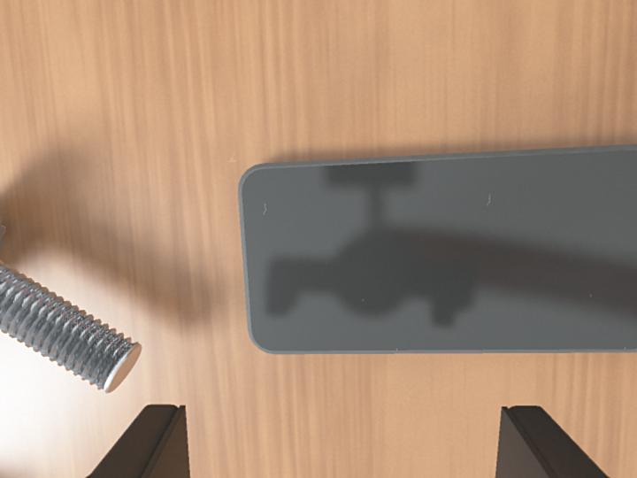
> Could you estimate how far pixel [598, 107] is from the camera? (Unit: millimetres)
158
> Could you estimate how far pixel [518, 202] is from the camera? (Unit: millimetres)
157
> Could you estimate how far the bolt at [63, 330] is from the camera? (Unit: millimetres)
158
